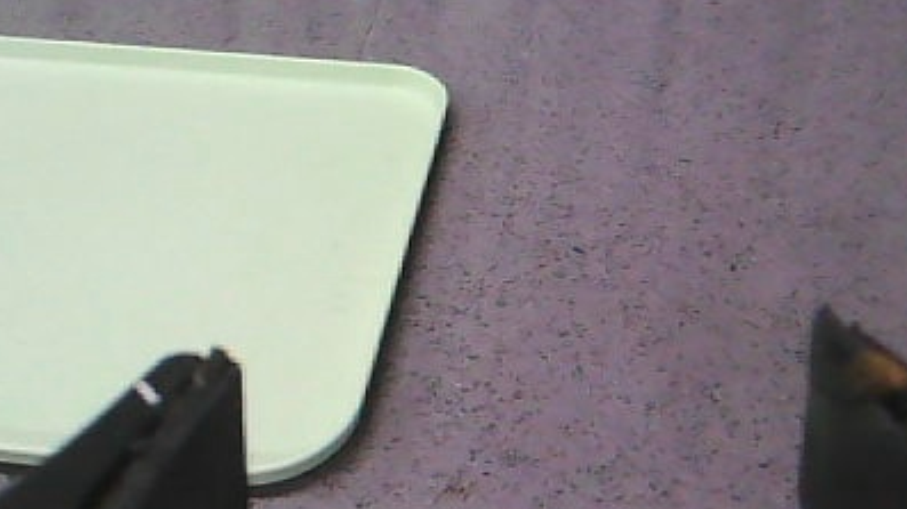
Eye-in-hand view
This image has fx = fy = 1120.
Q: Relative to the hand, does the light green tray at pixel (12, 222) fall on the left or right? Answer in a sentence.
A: With respect to the fingers, the light green tray is located on the left.
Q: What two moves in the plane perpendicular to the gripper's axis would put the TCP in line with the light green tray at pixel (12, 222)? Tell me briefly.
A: Shift 0.209 m left and 0.138 m down.
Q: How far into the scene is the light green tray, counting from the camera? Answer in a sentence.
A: The photo places the light green tray at a depth of 0.478 m.
